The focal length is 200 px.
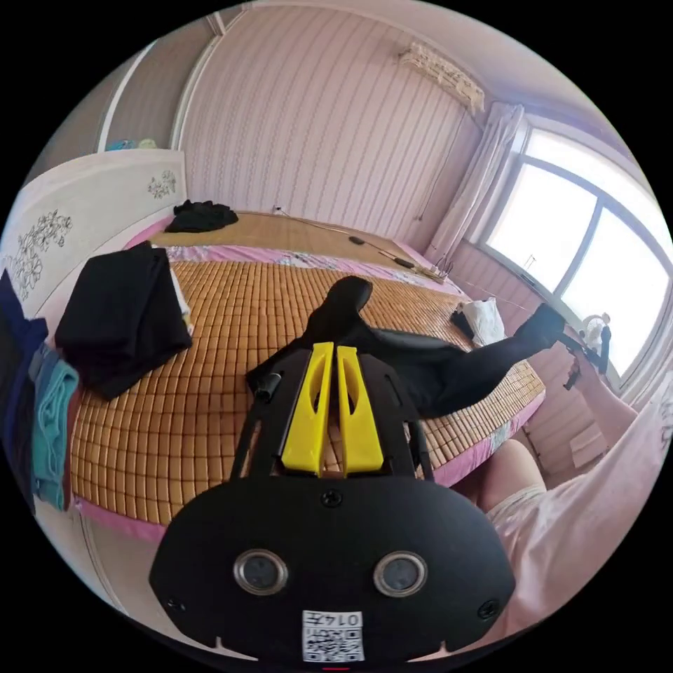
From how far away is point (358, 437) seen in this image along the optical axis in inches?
2.71

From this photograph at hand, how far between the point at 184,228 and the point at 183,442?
1056 millimetres

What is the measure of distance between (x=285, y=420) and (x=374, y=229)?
1890mm

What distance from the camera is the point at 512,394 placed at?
53.6 centimetres

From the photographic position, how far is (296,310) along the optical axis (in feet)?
1.691

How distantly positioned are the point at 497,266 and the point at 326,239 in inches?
55.22

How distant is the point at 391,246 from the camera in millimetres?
1427

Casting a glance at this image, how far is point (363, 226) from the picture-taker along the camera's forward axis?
5.115 feet

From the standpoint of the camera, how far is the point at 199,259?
0.578 meters

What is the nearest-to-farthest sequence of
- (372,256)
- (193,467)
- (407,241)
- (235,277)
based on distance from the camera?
1. (193,467)
2. (235,277)
3. (372,256)
4. (407,241)

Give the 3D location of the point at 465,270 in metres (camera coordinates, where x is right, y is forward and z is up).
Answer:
(1.176, 1.536, 0.666)

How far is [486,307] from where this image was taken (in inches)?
28.48

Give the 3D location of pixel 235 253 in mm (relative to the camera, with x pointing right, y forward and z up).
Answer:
(-404, 670, 352)

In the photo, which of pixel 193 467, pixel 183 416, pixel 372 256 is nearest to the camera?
pixel 193 467

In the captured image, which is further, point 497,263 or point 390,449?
point 497,263

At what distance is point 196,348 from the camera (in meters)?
0.342

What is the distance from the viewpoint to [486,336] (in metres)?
0.675

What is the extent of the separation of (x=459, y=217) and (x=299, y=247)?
60.25 inches

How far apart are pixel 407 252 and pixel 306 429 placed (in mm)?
1657

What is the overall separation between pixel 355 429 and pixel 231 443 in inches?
10.48

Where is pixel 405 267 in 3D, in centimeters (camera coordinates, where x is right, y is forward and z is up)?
(41.6, 112.2, 46.4)

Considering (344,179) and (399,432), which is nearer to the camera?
(399,432)

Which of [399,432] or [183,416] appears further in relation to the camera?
[183,416]
